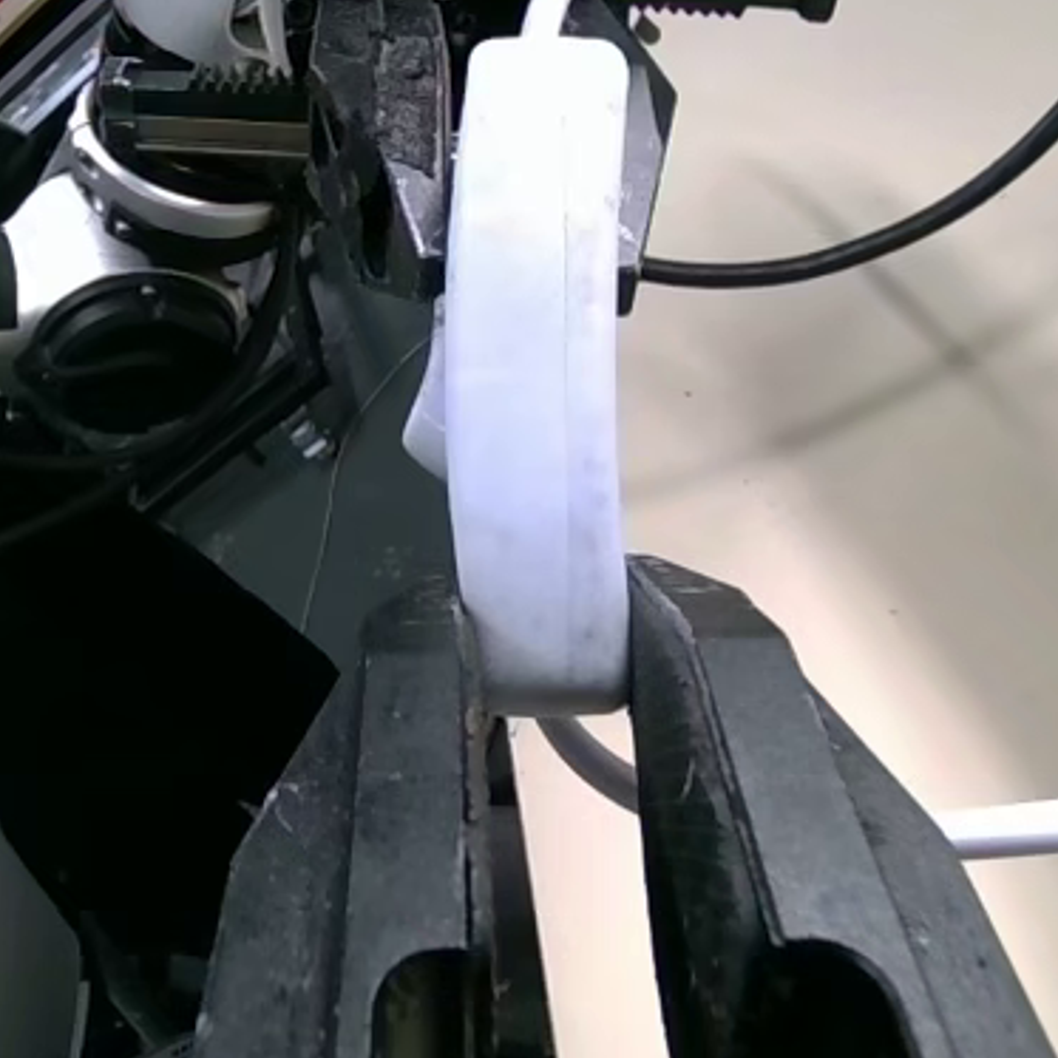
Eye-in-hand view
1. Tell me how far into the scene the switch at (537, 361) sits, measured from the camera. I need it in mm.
92 millimeters
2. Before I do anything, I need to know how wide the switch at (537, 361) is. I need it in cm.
1.4 centimeters
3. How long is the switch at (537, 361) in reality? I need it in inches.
2.3 inches
